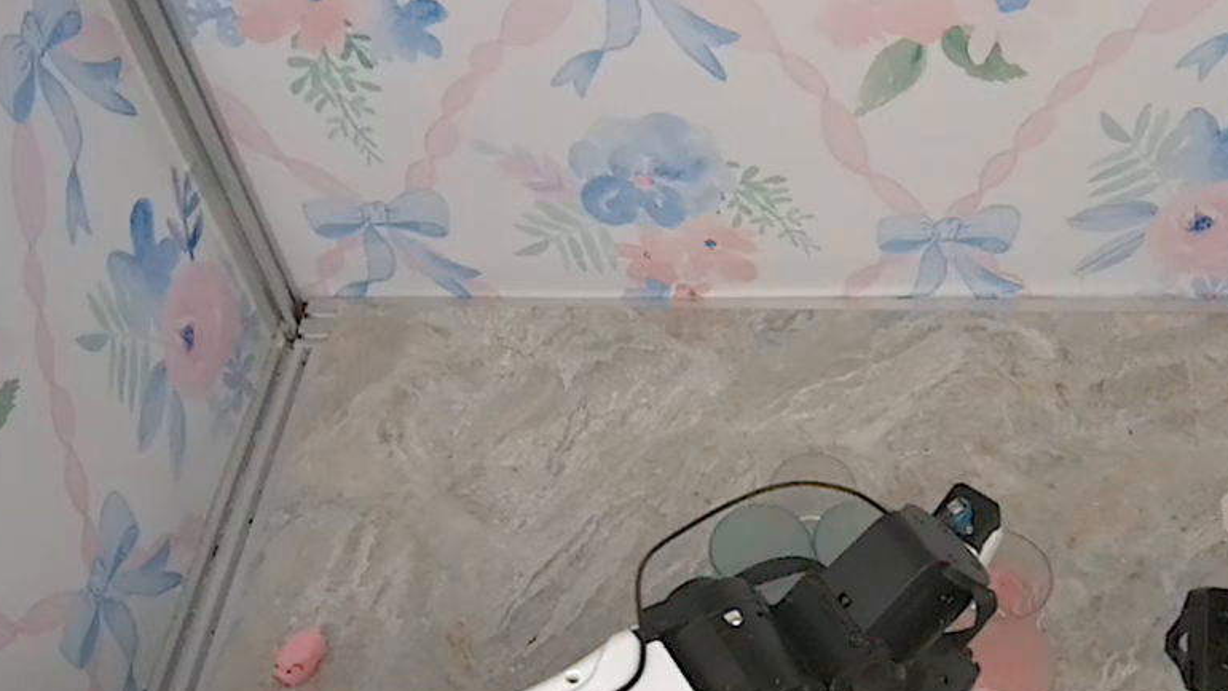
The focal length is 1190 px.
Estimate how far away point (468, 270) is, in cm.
125.8
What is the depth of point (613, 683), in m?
0.503
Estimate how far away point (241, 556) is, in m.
1.071
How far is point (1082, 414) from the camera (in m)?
1.167
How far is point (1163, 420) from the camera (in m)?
1.160
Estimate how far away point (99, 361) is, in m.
0.965
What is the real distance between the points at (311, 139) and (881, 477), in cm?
62.6
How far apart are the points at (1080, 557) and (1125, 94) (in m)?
0.427
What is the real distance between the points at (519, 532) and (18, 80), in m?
0.512
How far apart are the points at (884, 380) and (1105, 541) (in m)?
0.271
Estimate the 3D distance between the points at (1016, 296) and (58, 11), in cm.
90.7
